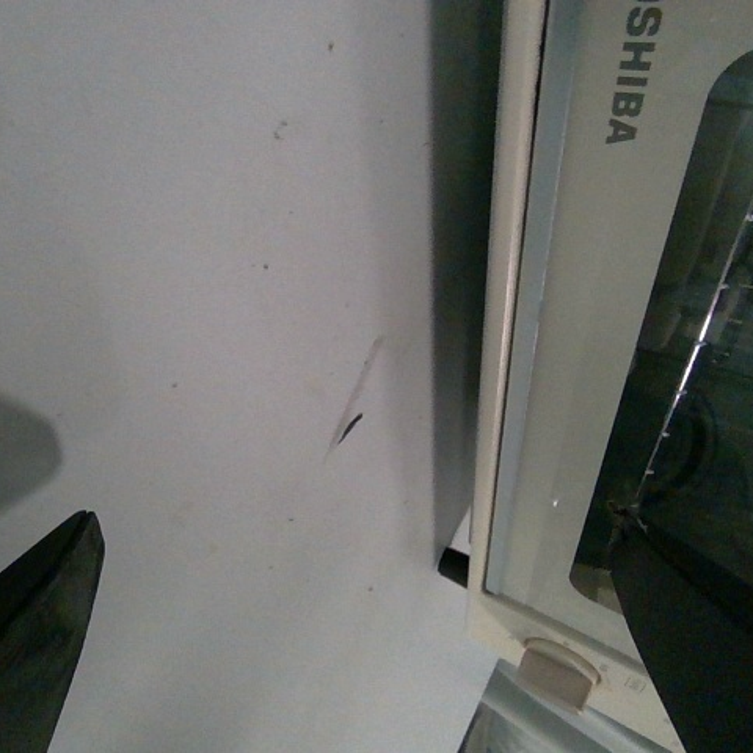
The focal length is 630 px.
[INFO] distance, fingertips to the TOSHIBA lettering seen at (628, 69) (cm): 11.5
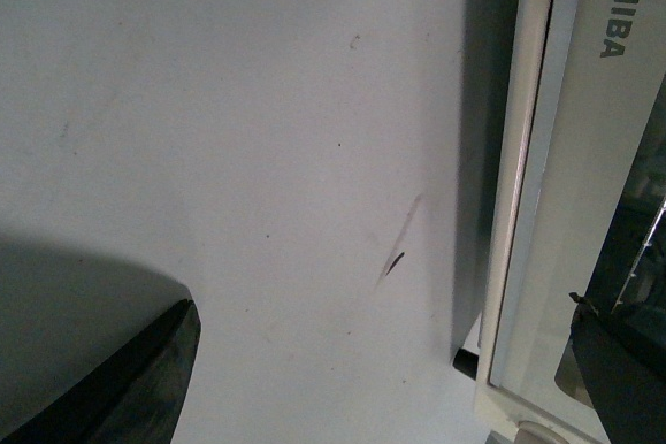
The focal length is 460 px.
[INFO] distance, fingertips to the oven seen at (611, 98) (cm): 10.6
